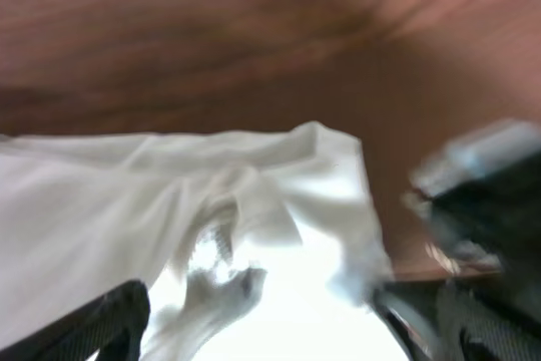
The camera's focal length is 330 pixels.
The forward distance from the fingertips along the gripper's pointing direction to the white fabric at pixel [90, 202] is 8.7 centimetres.
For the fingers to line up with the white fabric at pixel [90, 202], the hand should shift 11.5 centimetres to the left.
